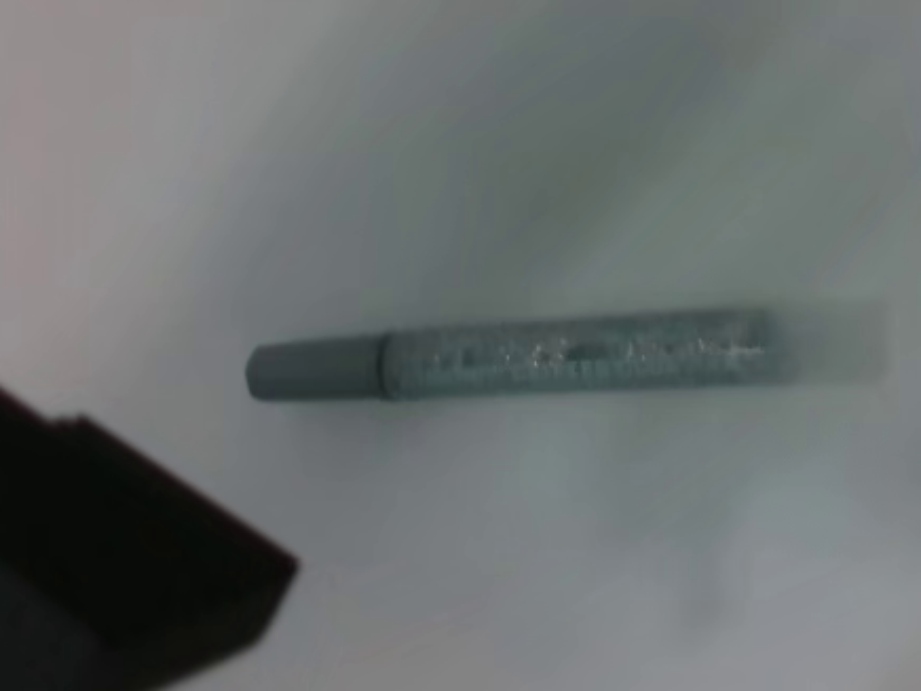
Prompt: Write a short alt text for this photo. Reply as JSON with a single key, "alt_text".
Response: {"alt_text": "A capped, glittery tube lying on a plain pale surface, with a dark gripper part in the lower left corner"}

Prompt: i wonder if the glue at pixel [520, 360] is wider than 3.3 cm
Reply YES or NO.
Response: NO

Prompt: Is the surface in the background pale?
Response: Yes, it's a pale grey.

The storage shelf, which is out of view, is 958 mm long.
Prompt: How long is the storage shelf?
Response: The storage shelf is 958 mm long.

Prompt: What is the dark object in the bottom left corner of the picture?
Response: It looks like part of the gripper that the camera is mounted on.

Prompt: From end to end, how long is the glue at pixel [520, 360]?
Response: 13.1 cm

